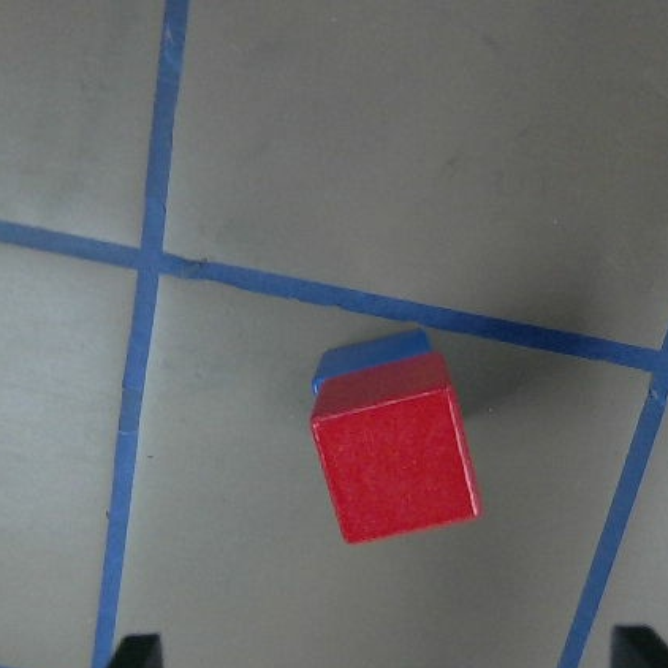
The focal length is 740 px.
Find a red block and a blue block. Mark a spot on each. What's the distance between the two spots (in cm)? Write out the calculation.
Red block: at (385, 423), depth ≈ 24.2 cm
Blue block: at (368, 355), depth ≈ 30.6 cm
Gap across the image ≈ 2.5 cm
Depth gap = 30.6 - 24.2 = 6.4 cm
Distance = √(gap across the image² + depth gap²) = √(2.5² + 6.4²) = 6.9 cm
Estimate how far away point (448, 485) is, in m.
0.245
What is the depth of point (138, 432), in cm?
35.4
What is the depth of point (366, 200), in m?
0.316
